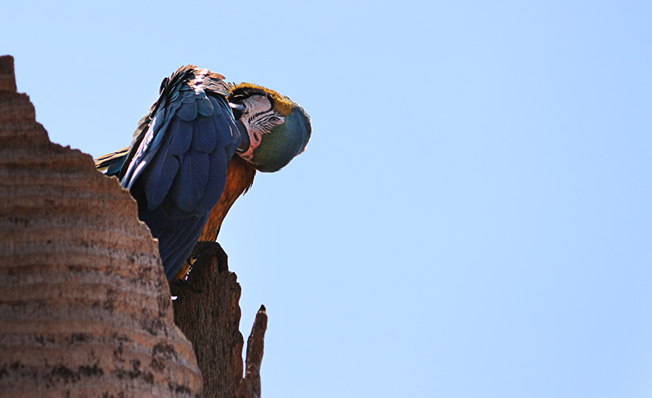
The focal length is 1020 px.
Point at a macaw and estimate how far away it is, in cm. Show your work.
Position in the image: (202, 155)
Opposite edges: (142, 220), (268, 88)
Apparent size = √((268 - 142)² + (220 - 88)²) = 182 px
True size ≈ 20.0 cm
Depth = focal length · true size / apparent size = 1020 · 20.0 / 182 = 112.1 cm
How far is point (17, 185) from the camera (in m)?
0.682
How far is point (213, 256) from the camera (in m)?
1.016
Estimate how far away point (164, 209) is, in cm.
104.1
